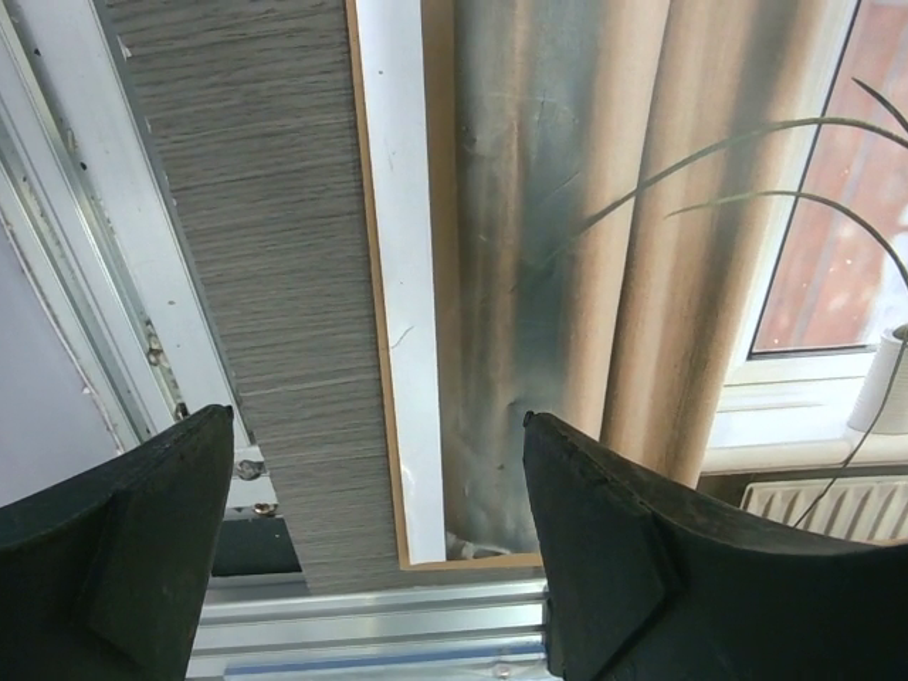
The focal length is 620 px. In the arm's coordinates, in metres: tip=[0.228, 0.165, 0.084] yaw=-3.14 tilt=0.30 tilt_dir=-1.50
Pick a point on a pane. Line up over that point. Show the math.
Pane: pixel (836, 298)
Where the gripper would land: (384, 285)
Error right in the image ≈ 0.155 m
Error up in the image ≈ -0.003 m
Image right, in the arm's axes = (cos(yaw), sin(yaw)) = (cos(-3.14), sin(-3.14)) = (-1.000, -0.002)
Image up, in the arm's axes = (-sin(yaw), cos(yaw)) = (0.002, -1.000)
Move = error right × image right + error up × image up = 0.155 × (-1.000, -0.002) + (-0.003) × (0.002, -1.000) = (-0.155, 0.003) m
Goal = tip + move = (0.228, 0.165) + (-0.155, 0.003) = (0.073, 0.168) m
Distance to move = √((-0.155)² + 0.003²) = 0.155 m
Lined up before the move (within 0.02 m)? 0.155 ≥ 0.02, so no
